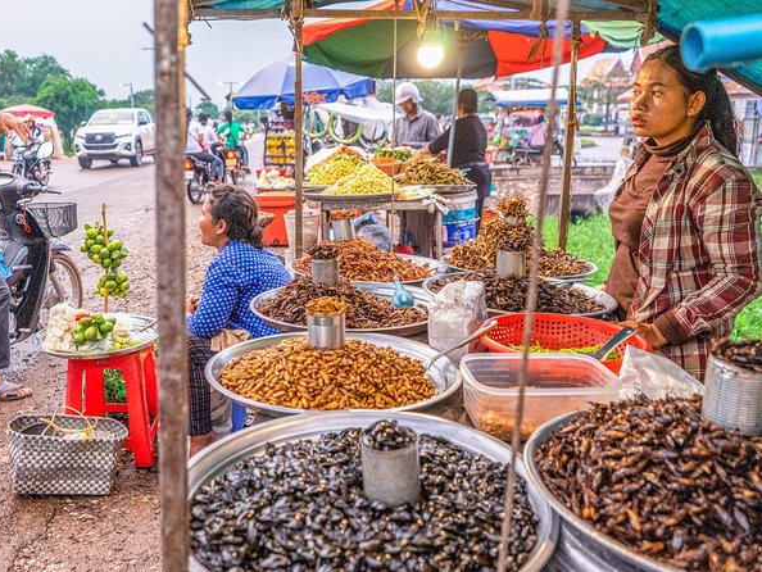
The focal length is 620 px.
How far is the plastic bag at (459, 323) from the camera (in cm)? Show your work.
Edges: (457, 280), (457, 362)
Real size ≈ 32.7 cm
Size in the image = 362 - 280 = 82 px
Depth = focal length × real size / size in the image = 620 × 32.7 / 82 = 247.2 cm
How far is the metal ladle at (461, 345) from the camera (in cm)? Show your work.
Edges: (424, 368), (496, 320)
Real size ≈ 31.5 cm
Size in the image = √((496 - 424)² + (368 - 320)²) = 87 px
Depth = focal length × real size / size in the image = 620 × 31.5 / 87 = 224.5 cm
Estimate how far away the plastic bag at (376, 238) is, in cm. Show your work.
Edges: (359, 228), (390, 249)
Real size ≈ 33.4 cm
Size in the image = √((390 - 359)² + (249 - 228)²) = 37 px
Depth = focal length × real size / size in the image = 620 × 33.4 / 37 = 559.7 cm
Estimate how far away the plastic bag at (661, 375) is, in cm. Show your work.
Edges: (619, 384), (703, 385)
Real size ≈ 24.5 cm
Size in the image = √((703 - 619)² + (385 - 384)²) = 84 px
Depth = focal length × real size / size in the image = 620 × 24.5 / 84 = 180.8 cm
